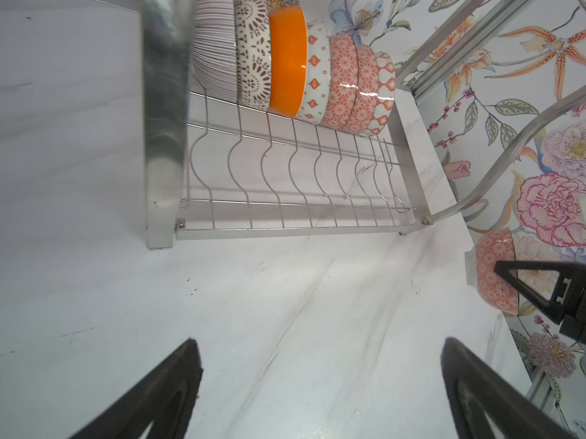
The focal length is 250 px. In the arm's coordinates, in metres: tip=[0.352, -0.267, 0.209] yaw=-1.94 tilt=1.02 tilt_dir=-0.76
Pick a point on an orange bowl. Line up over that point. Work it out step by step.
Orange bowl: pixel (287, 22)
Going straight down, the gripper lands at: (214, 345)
Offset right in the image ≈ -0.002 m
Offset up in the image ≈ 0.292 m
Image right, in the arm's axes = (cos(yaw), sin(yaw)) = (cos(-1.94), sin(-1.94)) = (-0.361, -0.933)
Image up, in the arm's axes = (-sin(yaw), cos(yaw)) = (0.933, -0.361)
Move = offset right * image right + offset up * image up = -0.002 * (-0.361, -0.933) + 0.292 * (0.933, -0.361) = (0.273, -0.104) m
Target = tip + move = (0.352, -0.267) + (0.273, -0.104) = (0.625, -0.371) m
Length of the move = sqrt(0.273^2 + (-0.104)^2) = 0.292 m
Lined up before moving (within 0.02 m)? 0.292 >= 0.02, so no
